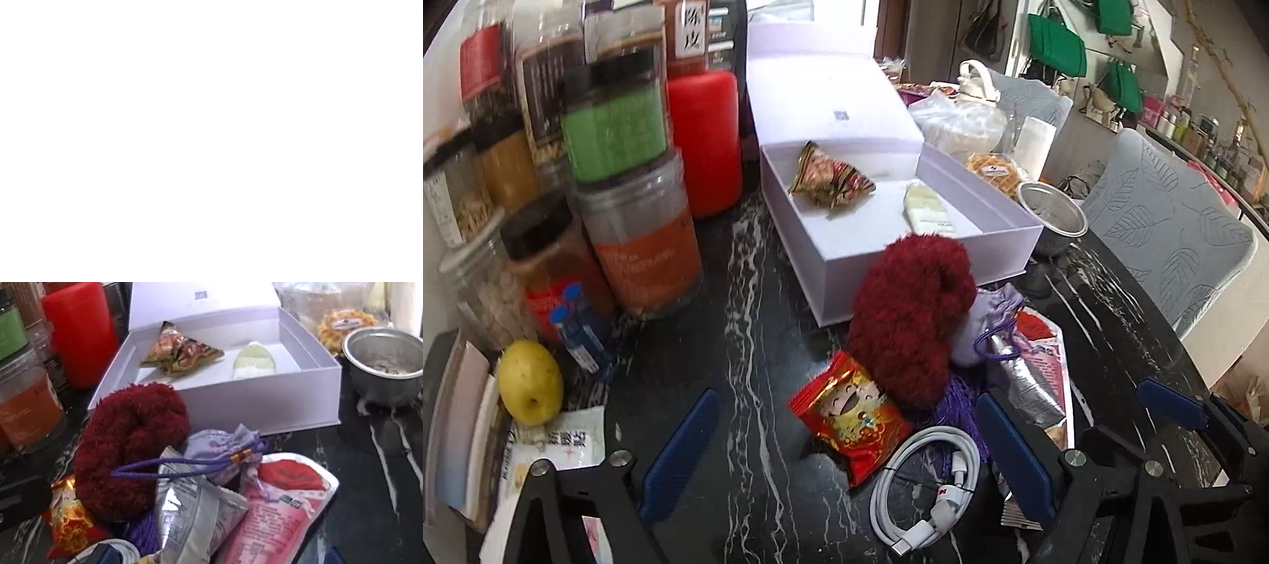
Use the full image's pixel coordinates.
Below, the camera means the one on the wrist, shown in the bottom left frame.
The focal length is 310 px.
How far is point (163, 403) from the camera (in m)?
0.205
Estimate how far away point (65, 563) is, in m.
0.200
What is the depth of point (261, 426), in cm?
27.0
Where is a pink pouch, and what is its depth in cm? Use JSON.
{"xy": [259, 546], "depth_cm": 18.0}
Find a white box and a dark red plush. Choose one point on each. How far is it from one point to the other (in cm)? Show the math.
White box: at (229, 400), depth ≈ 25.1 cm
Dark red plush: at (130, 448), depth ≈ 20.4 cm
Offset in the image plane ≈ 7.9 cm
Depth offset = 25.1 - 20.4 = 4.7 cm
Distance = √(offset in the image plane² + depth offset²) = √(7.9² + 4.7²) = 9.2 cm
